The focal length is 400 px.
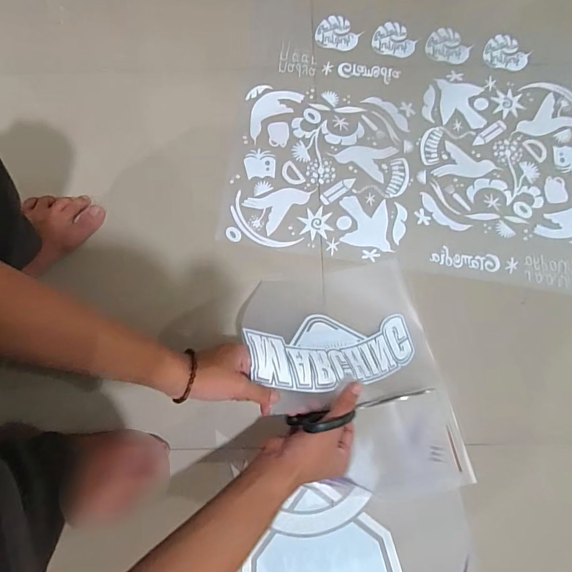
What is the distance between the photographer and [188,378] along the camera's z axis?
428 mm

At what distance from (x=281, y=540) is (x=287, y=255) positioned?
39.0 cm

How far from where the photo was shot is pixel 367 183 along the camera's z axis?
629 mm

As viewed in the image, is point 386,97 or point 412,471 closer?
point 412,471

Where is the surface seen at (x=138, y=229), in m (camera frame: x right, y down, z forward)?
(-0.231, -0.090, 0.611)

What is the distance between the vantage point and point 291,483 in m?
0.438

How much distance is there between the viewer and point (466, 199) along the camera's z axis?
2.080ft

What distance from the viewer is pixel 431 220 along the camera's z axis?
626 mm

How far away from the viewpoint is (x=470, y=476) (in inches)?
22.17

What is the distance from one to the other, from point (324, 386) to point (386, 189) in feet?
1.052

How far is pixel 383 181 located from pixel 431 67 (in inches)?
8.68

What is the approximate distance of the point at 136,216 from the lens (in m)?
0.615

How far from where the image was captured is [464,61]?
656 millimetres

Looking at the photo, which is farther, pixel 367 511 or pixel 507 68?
pixel 507 68

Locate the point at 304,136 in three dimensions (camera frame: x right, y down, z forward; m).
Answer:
(0.030, -0.246, 0.635)

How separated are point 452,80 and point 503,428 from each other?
21.82 inches

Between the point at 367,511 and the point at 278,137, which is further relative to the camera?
the point at 278,137

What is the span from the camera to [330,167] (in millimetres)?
631

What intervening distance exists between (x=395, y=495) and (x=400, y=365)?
0.171 m

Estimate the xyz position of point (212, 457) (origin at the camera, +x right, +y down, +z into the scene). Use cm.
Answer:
(-10.3, 23.7, 57.2)

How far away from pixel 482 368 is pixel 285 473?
39.4 centimetres
